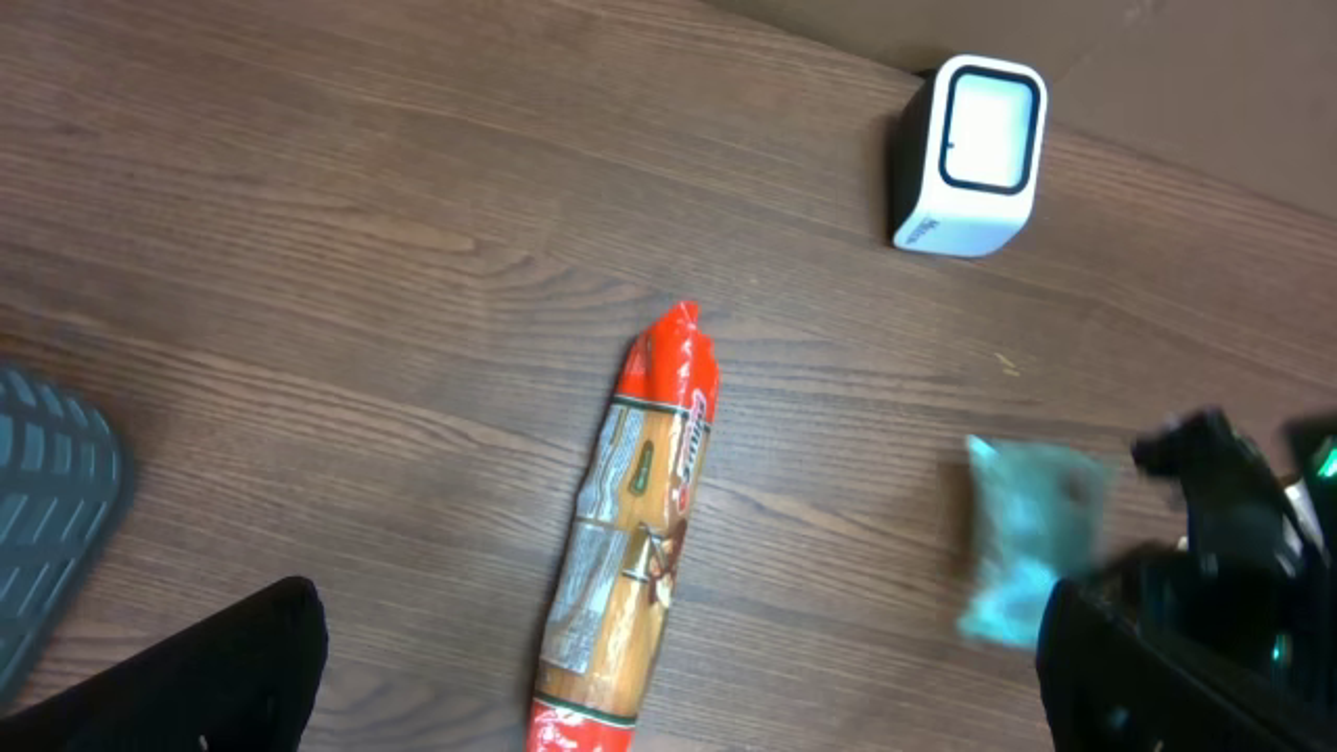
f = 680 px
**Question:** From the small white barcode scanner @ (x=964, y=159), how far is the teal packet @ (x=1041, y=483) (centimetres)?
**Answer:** I get 23.4 centimeters.

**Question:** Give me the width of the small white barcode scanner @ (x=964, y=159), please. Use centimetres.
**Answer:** Best guess: 10.8 centimeters.

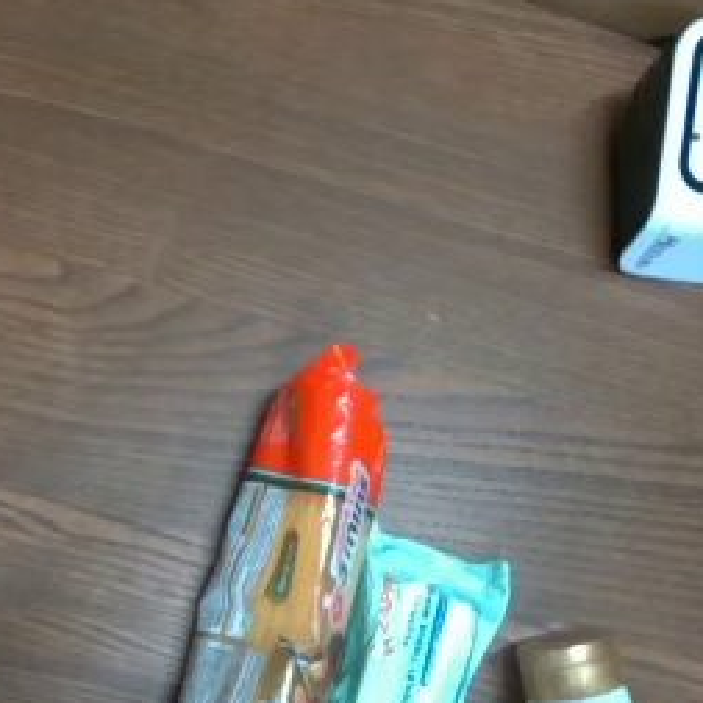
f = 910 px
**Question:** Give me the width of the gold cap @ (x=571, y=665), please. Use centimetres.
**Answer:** Best guess: 4.7 centimeters.

